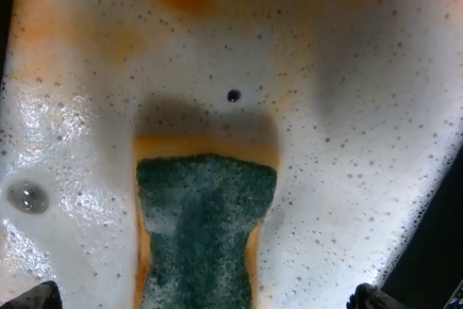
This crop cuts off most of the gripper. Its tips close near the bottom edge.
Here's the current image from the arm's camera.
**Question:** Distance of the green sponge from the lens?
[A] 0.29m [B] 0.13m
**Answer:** B

